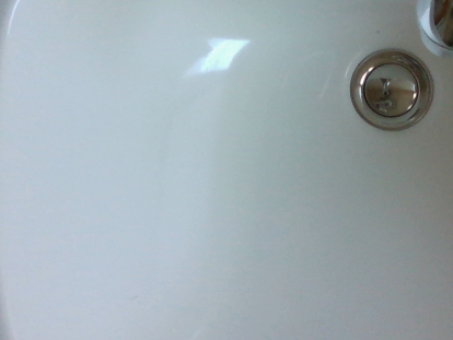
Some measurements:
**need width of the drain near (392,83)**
roughly 5.6 centimetres

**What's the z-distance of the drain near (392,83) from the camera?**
roughly 45.4 centimetres

